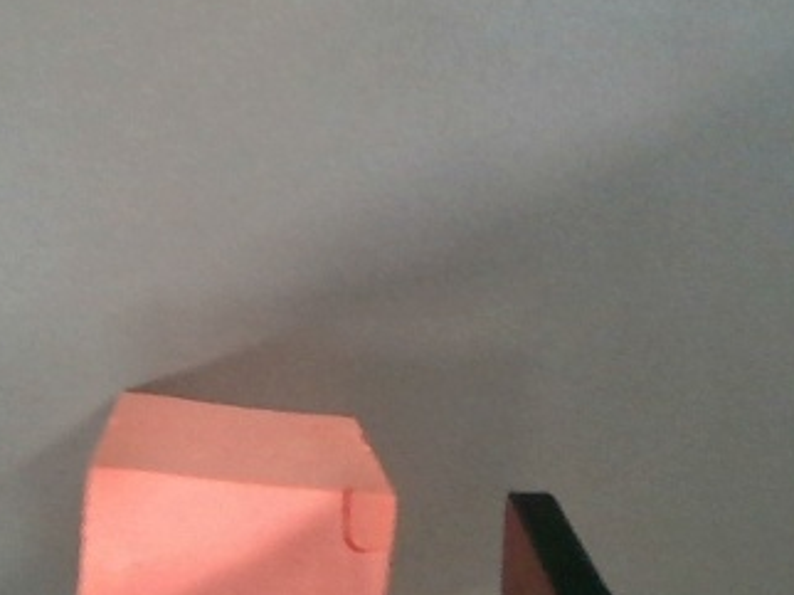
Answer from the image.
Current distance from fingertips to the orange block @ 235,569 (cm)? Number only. 3
